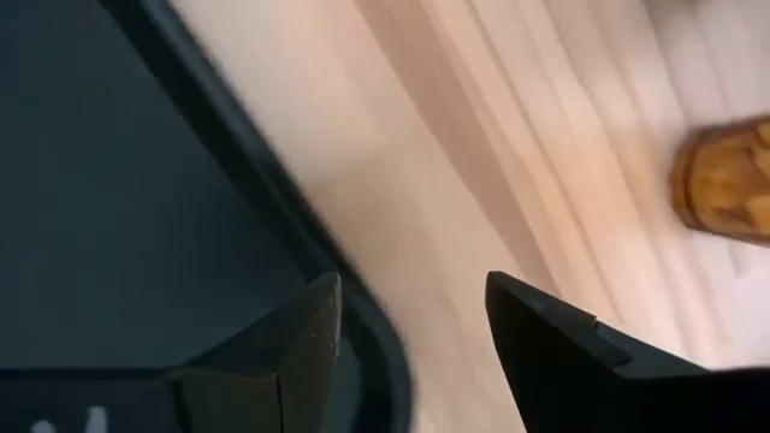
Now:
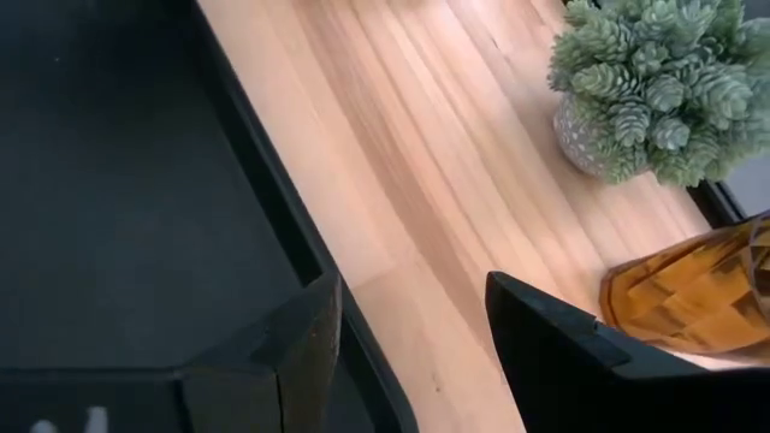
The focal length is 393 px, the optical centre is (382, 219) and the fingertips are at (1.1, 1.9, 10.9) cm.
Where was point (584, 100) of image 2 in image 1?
out of view
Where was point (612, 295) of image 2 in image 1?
[693, 171]
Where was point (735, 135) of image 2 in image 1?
out of view
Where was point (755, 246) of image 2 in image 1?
out of view
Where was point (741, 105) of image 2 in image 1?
out of view
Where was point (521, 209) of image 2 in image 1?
[574, 30]
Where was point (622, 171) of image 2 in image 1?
out of view
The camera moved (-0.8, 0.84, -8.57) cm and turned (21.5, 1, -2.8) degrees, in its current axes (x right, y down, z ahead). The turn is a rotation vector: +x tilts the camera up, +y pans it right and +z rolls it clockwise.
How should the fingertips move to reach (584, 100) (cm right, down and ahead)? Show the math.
Match in image 1: out of view, so can't triangulate
Depth ≈ 26.6 cm
Right of the camera ≈ 13.8 cm
Down from the camera ≈ -8.2 cm
Offset = (right, down, depth) - fingertips = (13.8, -8.2, 26.6) - (1.1, 1.9, 10.9) = (12.7, -10.1, 15.7) cm
Would closing now pinch that exact spot? no
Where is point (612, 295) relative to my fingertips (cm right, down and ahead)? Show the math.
Match in image 1: (693, 171)
Lens distortion: small
Without the rotation = (693, 171) rotated by (-21.5, -1, 2.8) degrees = (690, 336)
Disparity in x = 690 - 612 = 78 px
Pixels from centre = 690 - 382 = 308 px
Depth = (focal length · move right - pixels from centre · move ahead) / disparity = (393 · (-0.8) - 308 · (-8.57)) / 78 = (-314.4 - (-2639.56)) / 78 = 2325.16 / 78 = 29.8 cm
Right of the camera ≈ 17.6 cm
Down from the camera ≈ 5.8 cm
Offset = (right, down, depth) - fingertips = (17.6, 5.8, 29.8) - (1.1, 1.9, 10.9) = (16.5, 3.9, 18.9) cm
Would closing now pinch that exact spot? no
